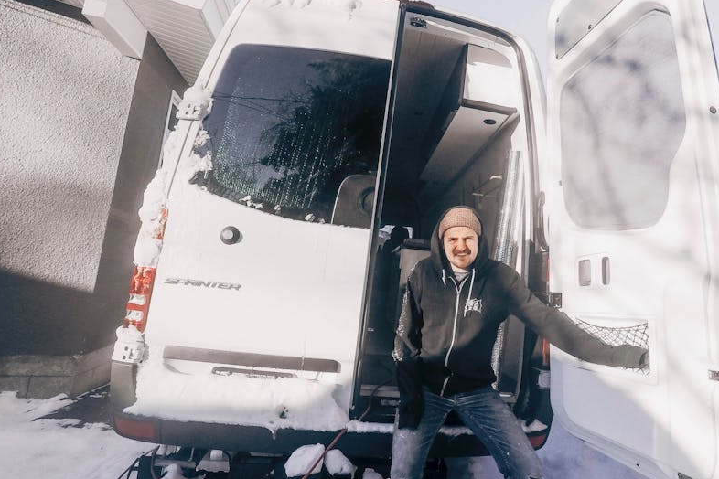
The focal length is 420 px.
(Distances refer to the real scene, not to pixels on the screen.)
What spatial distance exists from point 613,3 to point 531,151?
82 cm

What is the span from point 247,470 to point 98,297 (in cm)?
345

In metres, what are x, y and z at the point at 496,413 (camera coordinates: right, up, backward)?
(0.68, -0.84, -1.95)

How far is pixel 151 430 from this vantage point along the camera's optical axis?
74.9 inches

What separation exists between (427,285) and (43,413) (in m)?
3.64

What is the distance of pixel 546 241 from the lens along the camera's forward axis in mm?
2198

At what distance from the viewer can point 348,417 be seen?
195 cm

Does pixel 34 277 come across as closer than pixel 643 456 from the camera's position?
No

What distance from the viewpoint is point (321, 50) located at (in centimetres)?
221

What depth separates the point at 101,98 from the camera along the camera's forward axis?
476 cm

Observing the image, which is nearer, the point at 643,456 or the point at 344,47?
the point at 643,456

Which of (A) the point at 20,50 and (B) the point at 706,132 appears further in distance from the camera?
(A) the point at 20,50

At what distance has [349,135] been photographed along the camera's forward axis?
2.19m

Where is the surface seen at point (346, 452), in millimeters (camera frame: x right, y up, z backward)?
(-38, -957, -1923)

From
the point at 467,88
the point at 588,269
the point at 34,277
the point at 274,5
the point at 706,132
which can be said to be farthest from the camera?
the point at 34,277

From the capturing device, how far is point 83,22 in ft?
15.4

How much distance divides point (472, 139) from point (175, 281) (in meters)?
3.23

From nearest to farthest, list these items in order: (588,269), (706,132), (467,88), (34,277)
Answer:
1. (706,132)
2. (588,269)
3. (467,88)
4. (34,277)

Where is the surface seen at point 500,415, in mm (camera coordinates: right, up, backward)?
(694, -844, -1933)

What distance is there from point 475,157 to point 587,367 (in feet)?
10.4

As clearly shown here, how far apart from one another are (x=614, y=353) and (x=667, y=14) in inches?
59.1

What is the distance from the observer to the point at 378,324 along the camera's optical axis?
11.1ft

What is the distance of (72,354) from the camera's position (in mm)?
4445
